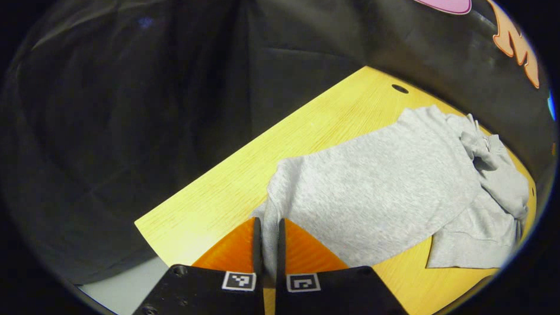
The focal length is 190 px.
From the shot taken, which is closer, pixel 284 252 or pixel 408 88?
pixel 284 252

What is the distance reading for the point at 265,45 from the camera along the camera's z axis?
515 mm

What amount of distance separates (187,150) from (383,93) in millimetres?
566

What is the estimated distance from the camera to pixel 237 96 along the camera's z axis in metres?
0.636

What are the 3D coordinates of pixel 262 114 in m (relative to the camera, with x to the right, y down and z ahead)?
(-0.072, -0.197, 0.751)

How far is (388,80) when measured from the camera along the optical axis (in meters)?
0.452

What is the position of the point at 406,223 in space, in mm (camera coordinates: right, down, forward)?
(121, 75, 142)

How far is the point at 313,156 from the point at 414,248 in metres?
0.158

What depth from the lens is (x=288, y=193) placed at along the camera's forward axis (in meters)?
0.164

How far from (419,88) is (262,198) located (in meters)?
0.631

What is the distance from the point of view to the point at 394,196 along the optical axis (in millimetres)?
166

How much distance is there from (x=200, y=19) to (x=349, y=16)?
0.432 metres

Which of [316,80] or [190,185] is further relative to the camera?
[316,80]

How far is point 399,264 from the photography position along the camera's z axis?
0.117m

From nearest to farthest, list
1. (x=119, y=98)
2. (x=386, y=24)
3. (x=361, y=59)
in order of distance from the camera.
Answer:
(x=119, y=98) → (x=386, y=24) → (x=361, y=59)

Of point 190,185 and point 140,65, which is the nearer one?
point 190,185

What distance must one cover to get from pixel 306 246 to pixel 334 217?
57 mm

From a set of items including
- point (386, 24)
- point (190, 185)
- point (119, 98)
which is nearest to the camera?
point (190, 185)

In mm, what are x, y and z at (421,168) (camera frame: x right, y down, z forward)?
(179, 20, 193)

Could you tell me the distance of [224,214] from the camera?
15.1cm

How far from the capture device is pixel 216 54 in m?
0.435

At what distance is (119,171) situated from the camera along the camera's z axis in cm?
31.5

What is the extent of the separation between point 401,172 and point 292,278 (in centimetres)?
18.6
